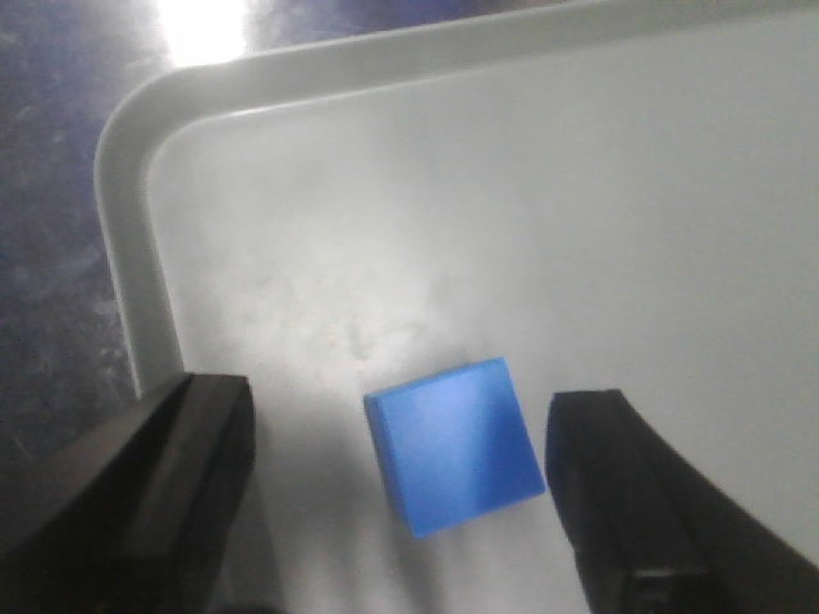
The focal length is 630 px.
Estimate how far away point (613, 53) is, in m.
0.229
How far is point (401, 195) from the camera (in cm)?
21.0
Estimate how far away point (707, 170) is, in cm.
22.7
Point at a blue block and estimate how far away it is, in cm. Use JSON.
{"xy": [453, 447], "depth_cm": 15.7}
